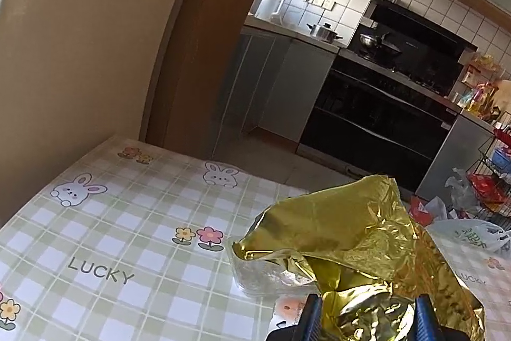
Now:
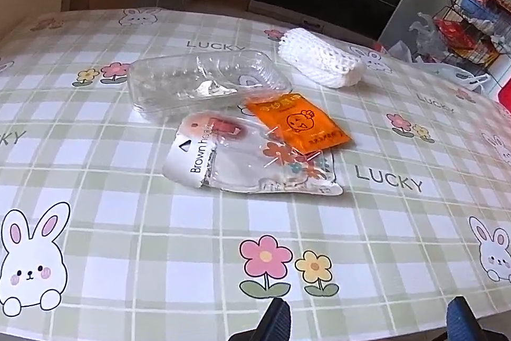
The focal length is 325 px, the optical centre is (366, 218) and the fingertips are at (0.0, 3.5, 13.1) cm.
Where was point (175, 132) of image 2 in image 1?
[272, 311]
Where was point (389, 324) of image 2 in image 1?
out of view
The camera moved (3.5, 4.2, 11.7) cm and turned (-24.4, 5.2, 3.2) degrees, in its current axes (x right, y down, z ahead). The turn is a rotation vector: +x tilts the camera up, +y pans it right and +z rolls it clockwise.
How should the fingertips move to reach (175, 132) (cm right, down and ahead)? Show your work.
In image 1: (272, 311)
Lens distortion: too large to triangulate
Estimated depth ≈ 27.1 cm
Right of the camera ≈ -18.7 cm
Down from the camera ≈ -8.4 cm
From the fingertips = (right, down, depth) - fingertips = (-18.7, -8.4, 27.1) - (0.0, 3.5, 13.1) = (-18.7, -11.9, 14.0) cm
Would closing now pinch that exact spot? no
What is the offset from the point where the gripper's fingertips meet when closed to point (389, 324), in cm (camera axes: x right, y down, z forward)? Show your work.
In image 1: out of view, so can't triangulate
Estimated depth ≈ 25.4 cm
Right of the camera ≈ 1.9 cm
Down from the camera ≈ 8.7 cm
From the fingertips = (right, down, depth) - fingertips = (1.9, 8.7, 25.4) - (0.0, 3.5, 13.1) = (1.9, 5.2, 12.3) cm
Would closing now pinch that exact spot? no
